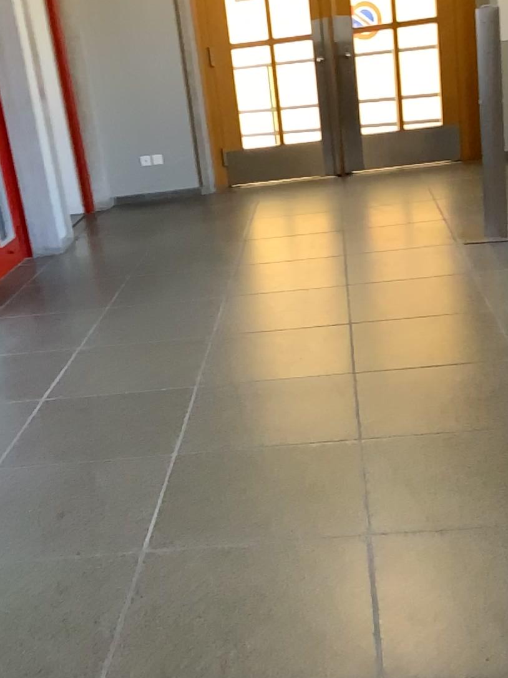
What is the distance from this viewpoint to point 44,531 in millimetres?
3256

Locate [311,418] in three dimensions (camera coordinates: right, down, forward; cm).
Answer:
(22, 31, 386)

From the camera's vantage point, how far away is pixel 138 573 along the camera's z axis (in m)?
2.95

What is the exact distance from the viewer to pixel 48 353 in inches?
195

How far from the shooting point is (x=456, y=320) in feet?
15.5

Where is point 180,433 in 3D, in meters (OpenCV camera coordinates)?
(-0.29, 0.36, 3.87)

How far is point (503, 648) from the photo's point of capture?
243cm

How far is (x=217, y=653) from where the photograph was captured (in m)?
2.55

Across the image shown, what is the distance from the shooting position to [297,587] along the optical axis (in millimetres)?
2783

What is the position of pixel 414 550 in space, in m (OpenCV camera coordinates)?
(0.46, 0.61, 2.89)

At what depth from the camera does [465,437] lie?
3.55 metres

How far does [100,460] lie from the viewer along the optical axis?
146 inches
